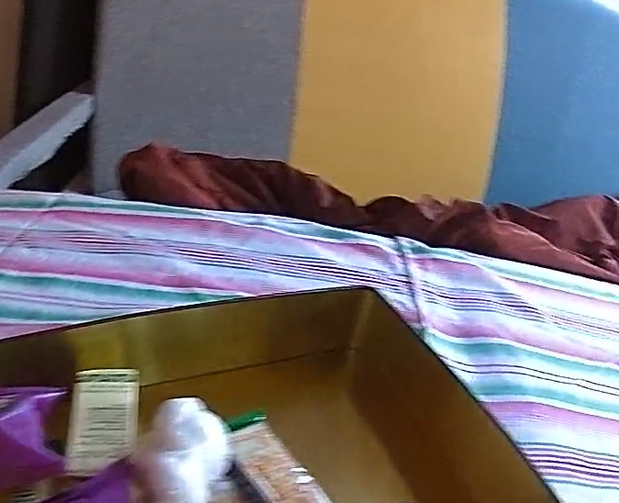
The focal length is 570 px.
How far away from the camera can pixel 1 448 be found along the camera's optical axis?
0.20 meters

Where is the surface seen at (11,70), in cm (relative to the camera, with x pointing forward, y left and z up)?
(120.8, 70.2, 48.1)

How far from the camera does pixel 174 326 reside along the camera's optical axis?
0.31m

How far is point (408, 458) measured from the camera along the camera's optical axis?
0.983 ft

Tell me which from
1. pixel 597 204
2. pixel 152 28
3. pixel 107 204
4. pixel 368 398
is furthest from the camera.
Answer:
pixel 152 28

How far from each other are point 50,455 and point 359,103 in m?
0.90

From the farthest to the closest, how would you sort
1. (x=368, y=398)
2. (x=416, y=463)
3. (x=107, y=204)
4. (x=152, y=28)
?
(x=152, y=28) > (x=107, y=204) > (x=368, y=398) > (x=416, y=463)

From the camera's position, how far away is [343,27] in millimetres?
976

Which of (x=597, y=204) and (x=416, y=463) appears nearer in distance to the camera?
(x=416, y=463)

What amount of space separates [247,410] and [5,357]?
14.1cm

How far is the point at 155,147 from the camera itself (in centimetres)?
60.4

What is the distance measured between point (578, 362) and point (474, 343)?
0.10 m

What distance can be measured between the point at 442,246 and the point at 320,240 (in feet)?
0.44

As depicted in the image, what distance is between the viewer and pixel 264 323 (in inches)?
13.21

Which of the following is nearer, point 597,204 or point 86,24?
point 597,204

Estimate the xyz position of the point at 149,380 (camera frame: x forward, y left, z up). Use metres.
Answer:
(0.318, 0.094, -0.076)

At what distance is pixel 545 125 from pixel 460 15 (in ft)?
0.86

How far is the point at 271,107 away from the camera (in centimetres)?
100.8

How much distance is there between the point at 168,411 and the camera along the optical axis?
240 mm

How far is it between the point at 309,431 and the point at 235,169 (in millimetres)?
417

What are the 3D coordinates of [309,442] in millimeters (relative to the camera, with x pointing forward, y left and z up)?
(301, -2, -105)

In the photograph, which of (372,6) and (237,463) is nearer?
(237,463)

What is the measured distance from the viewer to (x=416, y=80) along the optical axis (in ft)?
3.29
